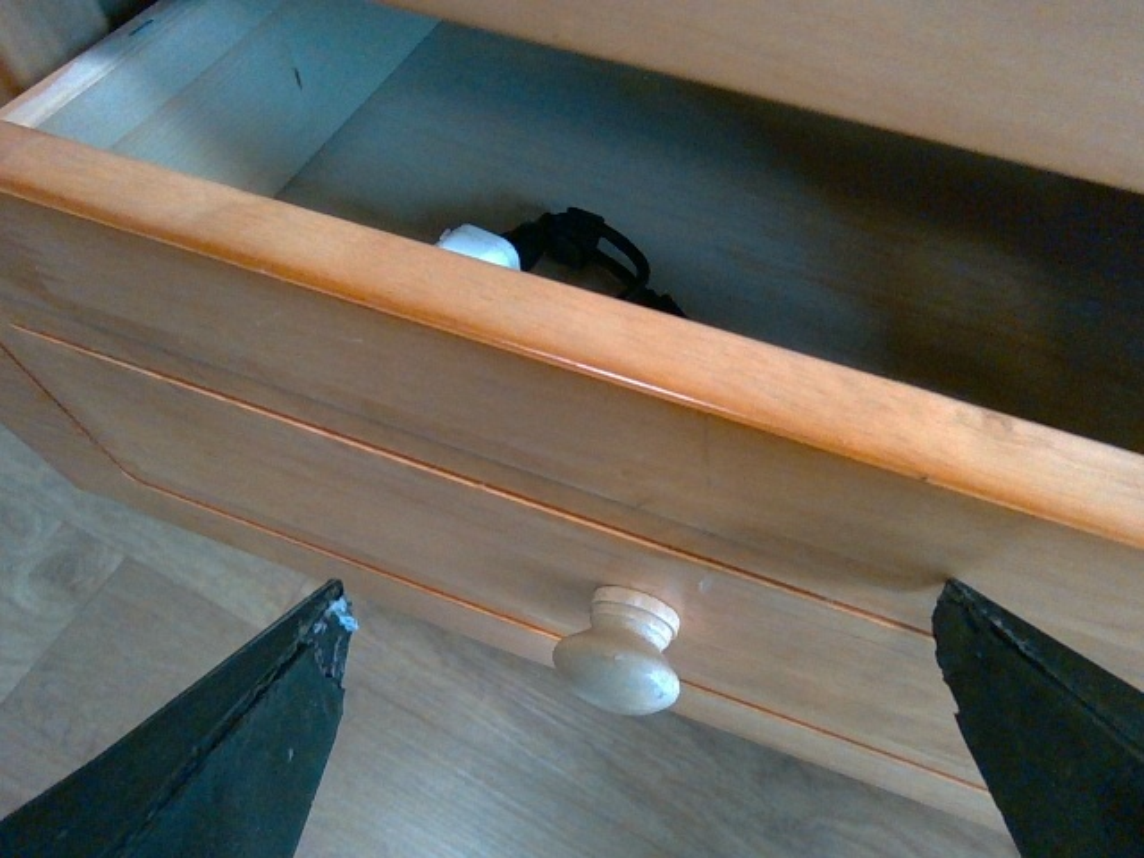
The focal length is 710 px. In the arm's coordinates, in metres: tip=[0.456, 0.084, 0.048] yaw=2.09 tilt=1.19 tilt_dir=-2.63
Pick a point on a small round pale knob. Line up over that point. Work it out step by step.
Small round pale knob: at (614, 665)
Where the gripper would land: (610, 671)
Error right in the picture: about 0.000 m
Error up in the picture: about 0.001 m
Picture right, in the arm's axes = (cos(yaw), sin(yaw)) = (cos(2.09), sin(2.09)) = (-0.496, 0.868)
Picture up, in the arm's axes = (-sin(yaw), cos(yaw)) = (-0.868, -0.496)
Move = error right * picture right + error up * picture up = 0.000 * (-0.496, 0.868) + 0.001 * (-0.868, -0.496) = (-0.001, 0.000) m
Target = tip + move = (0.456, 0.084) + (-0.001, 0.000) = (0.455, 0.084) m
Length of the move = sqrt((-0.001)^2 + 0.000^2) = 0.001 m
Lined up before the move (within 0.02 m)? 0.001 < 0.02, so yes
